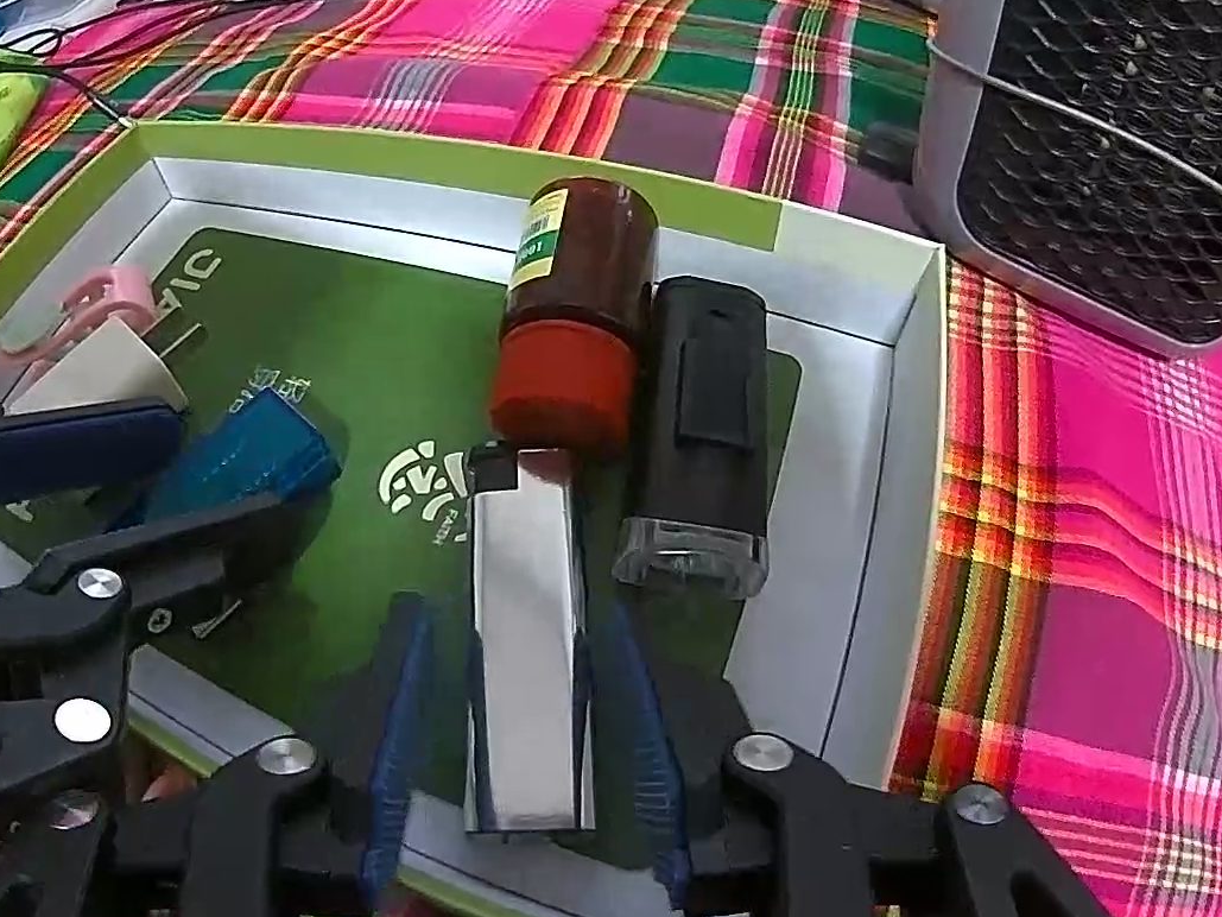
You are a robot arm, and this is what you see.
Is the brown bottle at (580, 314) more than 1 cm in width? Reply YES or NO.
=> YES
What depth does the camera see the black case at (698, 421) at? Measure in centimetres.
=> about 13.0 cm
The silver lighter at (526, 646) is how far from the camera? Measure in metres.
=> about 0.125 m
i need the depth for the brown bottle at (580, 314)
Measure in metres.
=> about 0.139 m
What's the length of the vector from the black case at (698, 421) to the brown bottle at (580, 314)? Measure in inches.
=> about 1.2 in
